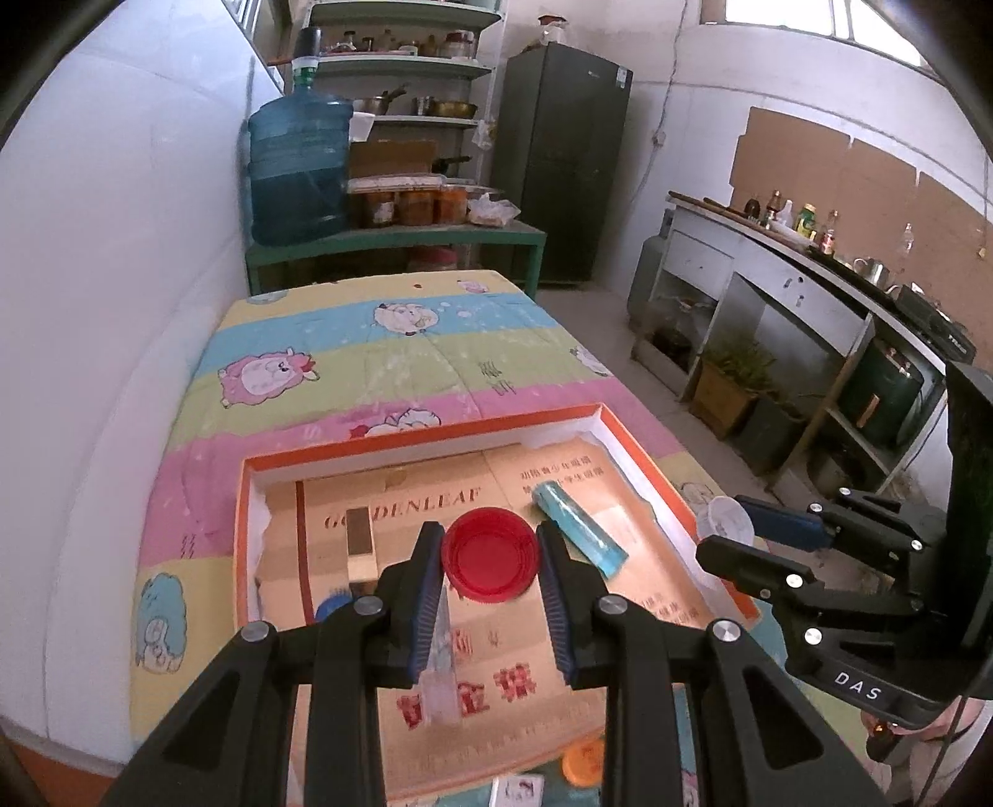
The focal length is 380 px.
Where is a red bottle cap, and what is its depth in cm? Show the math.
Pixel: (491, 547)
Edge pixels: (490, 507), (490, 603)
Size in the image = 603 - 507 = 96 px
Actual size: about 3.0 cm
Depth = focal length * actual size / size in the image = 380 * 3.0 / 96 = 11.9 cm
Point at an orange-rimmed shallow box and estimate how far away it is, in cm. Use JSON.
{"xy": [411, 477], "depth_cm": 28.1}
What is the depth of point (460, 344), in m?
0.446
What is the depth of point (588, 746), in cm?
14.4
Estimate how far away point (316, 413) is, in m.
0.324
